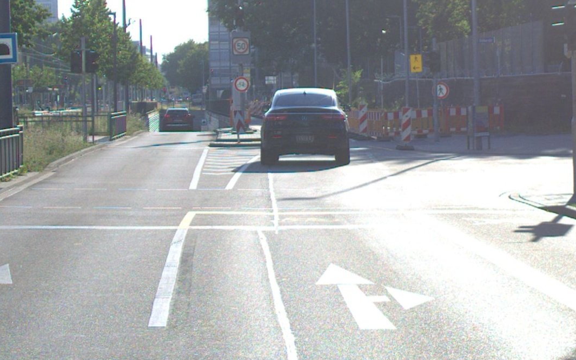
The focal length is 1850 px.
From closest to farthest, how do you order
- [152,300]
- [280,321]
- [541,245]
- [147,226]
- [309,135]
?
[280,321]
[152,300]
[541,245]
[147,226]
[309,135]

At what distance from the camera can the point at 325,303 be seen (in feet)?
46.5

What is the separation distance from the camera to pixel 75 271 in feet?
54.3

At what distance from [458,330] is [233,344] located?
1823mm

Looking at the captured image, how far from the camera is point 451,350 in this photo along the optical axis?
11.6 metres

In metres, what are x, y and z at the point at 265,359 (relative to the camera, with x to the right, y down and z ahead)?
(-0.13, 1.06, 11.03)

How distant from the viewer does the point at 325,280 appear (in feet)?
52.0

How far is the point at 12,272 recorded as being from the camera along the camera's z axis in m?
16.4

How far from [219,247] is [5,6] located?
2879 cm

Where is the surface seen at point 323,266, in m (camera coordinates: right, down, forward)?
(0.33, 0.79, 17.12)

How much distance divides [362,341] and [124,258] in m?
6.42

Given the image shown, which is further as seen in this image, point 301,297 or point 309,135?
point 309,135

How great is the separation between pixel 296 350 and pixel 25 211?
14.0 metres

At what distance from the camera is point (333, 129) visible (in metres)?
40.6

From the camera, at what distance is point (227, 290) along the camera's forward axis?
49.5 feet

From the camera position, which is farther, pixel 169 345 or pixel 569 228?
pixel 569 228

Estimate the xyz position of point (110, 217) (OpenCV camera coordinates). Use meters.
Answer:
(-2.31, 0.48, 24.21)

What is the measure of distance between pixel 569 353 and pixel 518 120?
54.7m

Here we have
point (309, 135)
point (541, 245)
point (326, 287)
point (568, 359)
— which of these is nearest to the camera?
point (568, 359)

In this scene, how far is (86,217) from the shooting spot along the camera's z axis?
2409cm

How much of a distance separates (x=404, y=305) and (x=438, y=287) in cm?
147

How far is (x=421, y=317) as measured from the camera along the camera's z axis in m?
13.4

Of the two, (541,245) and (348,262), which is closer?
(348,262)
